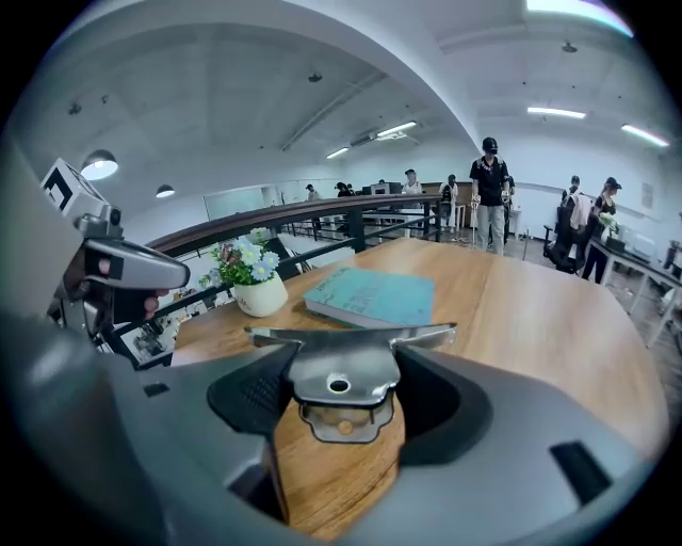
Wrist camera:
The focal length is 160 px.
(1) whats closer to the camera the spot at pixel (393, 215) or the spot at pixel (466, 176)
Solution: the spot at pixel (393, 215)
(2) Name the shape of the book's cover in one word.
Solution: Rectangular
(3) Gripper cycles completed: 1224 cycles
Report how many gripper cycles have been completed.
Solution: 1224 cycles
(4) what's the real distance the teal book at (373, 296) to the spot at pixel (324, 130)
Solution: approx. 5.45m
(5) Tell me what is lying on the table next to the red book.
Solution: The book is teal, not red; a pot of flowers is beside it.
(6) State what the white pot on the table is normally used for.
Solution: Holding flowers or plants
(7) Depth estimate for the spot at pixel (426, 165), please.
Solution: approx. 3.97m
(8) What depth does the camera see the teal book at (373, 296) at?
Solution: approx. 0.30m
